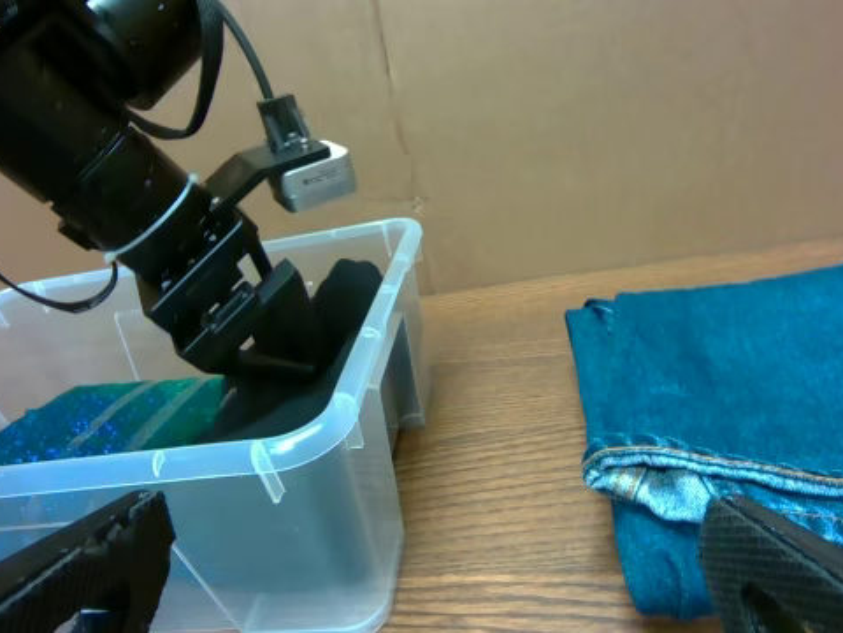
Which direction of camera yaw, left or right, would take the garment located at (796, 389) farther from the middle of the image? Left
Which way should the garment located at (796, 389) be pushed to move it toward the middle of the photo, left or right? Left
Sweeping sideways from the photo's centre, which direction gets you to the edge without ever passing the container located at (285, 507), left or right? Right
